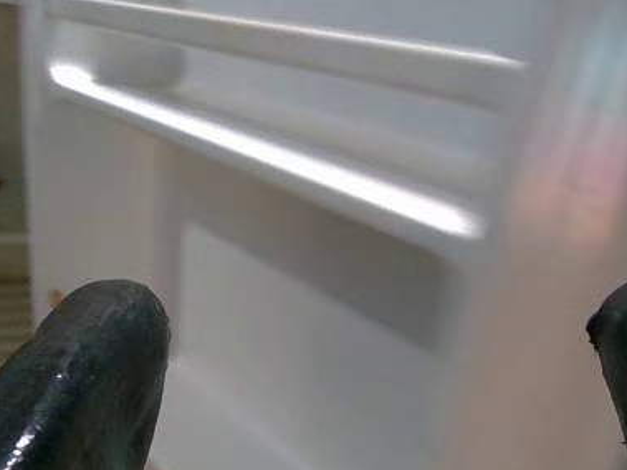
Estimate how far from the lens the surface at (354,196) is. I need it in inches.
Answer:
10.1 inches
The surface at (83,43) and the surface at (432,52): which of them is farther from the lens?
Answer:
the surface at (83,43)
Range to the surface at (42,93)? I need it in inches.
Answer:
16.6 inches
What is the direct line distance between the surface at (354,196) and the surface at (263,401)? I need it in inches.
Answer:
8.0 inches
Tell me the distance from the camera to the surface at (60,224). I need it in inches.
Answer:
17.7 inches
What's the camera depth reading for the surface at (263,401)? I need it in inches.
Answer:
16.3 inches
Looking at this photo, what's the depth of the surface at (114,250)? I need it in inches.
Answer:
18.4 inches
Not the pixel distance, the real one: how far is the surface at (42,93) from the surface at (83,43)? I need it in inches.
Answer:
1.6 inches
